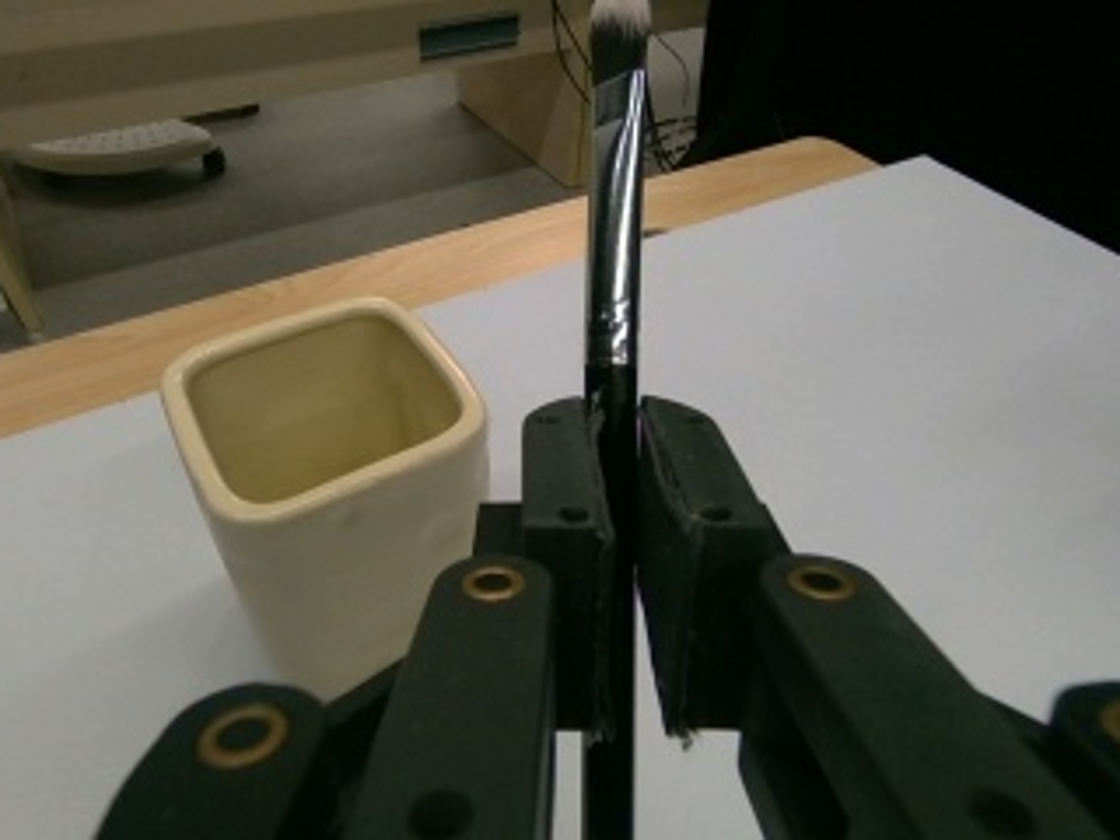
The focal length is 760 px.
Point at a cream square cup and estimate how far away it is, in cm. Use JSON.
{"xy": [320, 404], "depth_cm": 27.1}
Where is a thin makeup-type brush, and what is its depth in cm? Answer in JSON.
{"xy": [610, 131], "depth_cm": 9.6}
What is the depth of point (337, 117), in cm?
202.1
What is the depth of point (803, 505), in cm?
33.9
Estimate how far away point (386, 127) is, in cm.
198.8
